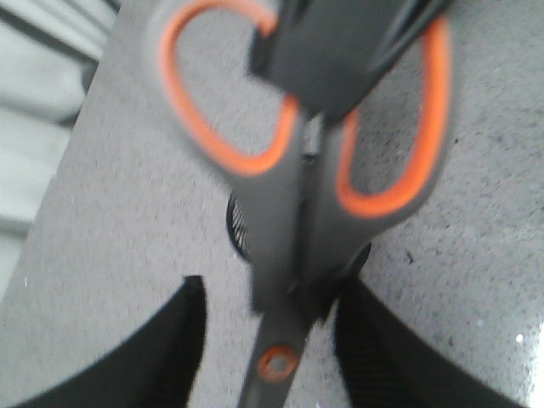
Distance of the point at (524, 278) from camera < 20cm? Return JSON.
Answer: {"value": false}
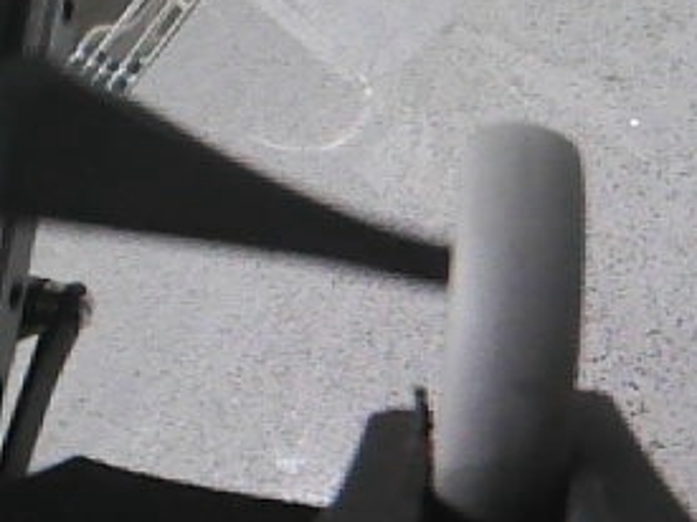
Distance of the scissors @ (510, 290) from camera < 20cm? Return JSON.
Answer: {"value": true}
